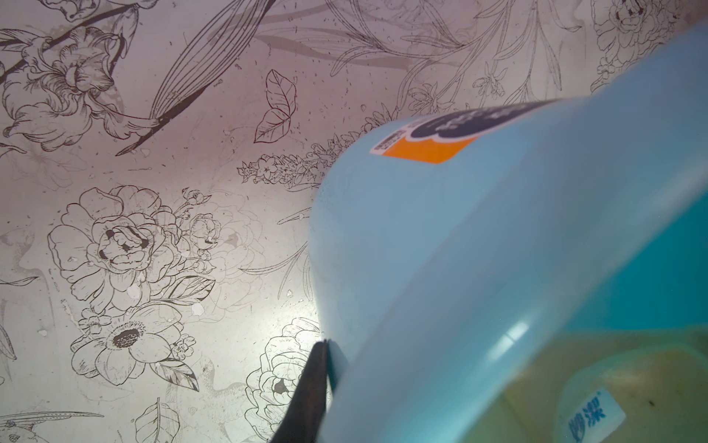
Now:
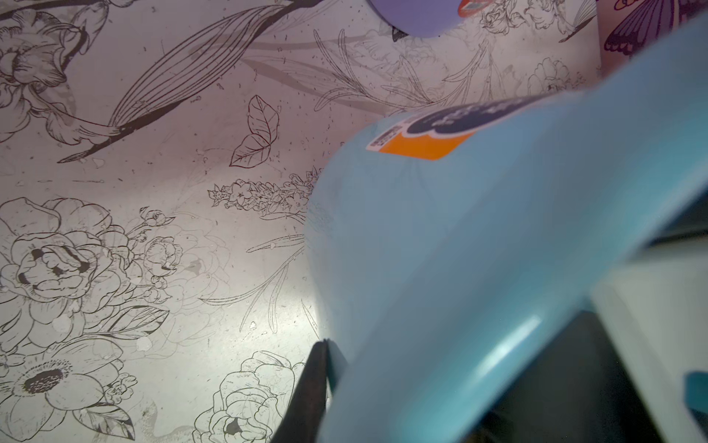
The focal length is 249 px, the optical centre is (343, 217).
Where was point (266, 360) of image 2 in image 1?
[305, 326]
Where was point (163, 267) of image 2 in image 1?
[206, 241]
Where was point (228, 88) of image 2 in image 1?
[245, 67]
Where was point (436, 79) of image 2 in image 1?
[466, 17]
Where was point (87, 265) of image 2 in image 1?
[147, 241]
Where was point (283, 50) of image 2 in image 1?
[294, 19]
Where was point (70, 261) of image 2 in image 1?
[134, 239]
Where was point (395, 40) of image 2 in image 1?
out of view
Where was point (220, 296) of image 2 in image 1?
[257, 266]
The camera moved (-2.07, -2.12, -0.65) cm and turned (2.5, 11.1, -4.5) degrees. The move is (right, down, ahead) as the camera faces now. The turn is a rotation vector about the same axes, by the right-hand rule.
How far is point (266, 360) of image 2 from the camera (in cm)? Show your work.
In image 1: (305, 326)
Lens distortion: small, but non-square pixels can throw off triangulation
Estimated depth ≈ 24.8 cm
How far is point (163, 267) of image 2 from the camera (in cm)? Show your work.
In image 1: (206, 241)
Lens distortion: small
With the camera's turn undone = (206, 241) rotated by (-2.5, -11.1, 4.5) degrees = (132, 242)
Parallax in x = 132 - 163 = -31 px
Pixels from centre = 132 - 343 = -211 px
Depth = (focal length × move right - pixels from centre × move ahead) / parallax = (249 × (-2.07) - (-211) × (-0.65)) / (-31) = (-515.43 - 137.15) / (-31) = -652.58 / (-31) = 21.1 cm
